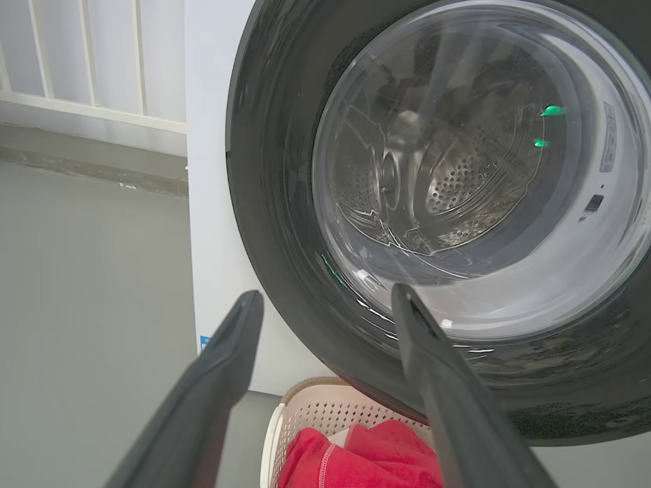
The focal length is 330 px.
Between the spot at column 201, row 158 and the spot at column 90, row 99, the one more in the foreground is the spot at column 201, row 158.
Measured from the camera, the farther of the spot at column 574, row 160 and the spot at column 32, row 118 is the spot at column 32, row 118.
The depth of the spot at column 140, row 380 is 56 centimetres.
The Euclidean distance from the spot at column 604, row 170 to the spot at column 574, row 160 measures 4 centimetres.
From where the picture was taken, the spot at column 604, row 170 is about 35 centimetres away.
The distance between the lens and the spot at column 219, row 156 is 37 centimetres.
